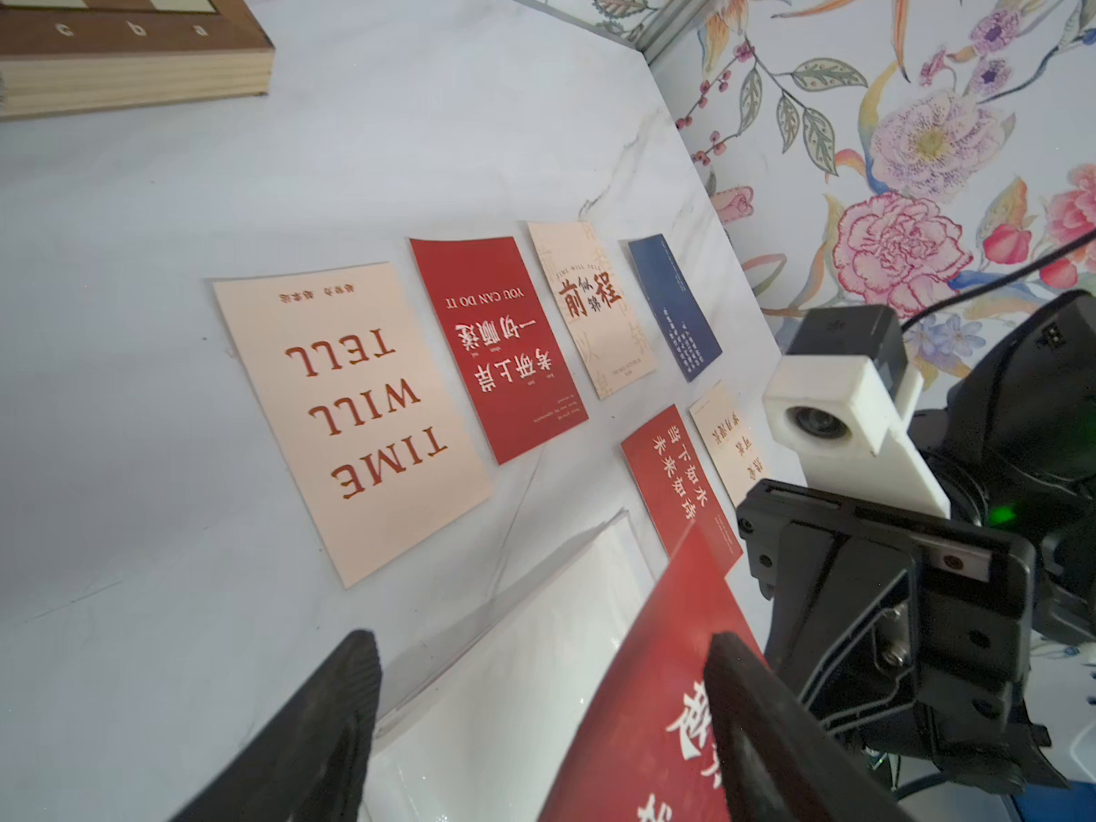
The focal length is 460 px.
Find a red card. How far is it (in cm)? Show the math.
Position in the image: (472, 272)
Endpoints: (460, 241), (543, 441)
Apparent size = √((543 - 460)² + (441 - 241)²) = 217 px
Real size ≈ 14.2 cm
Depth = focal length × real size / apparent size = 460 × 14.2 / 217 = 30.1 cm
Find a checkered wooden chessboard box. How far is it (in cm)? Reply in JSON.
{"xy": [16, 58], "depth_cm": 16.9}
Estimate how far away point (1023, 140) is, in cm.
49.3
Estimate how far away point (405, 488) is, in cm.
24.1
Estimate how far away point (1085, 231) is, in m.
0.483
